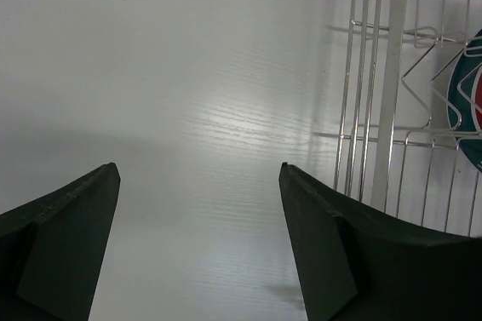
Are my fingertips within 10 centimeters of the dish rack at (403, 164)? no
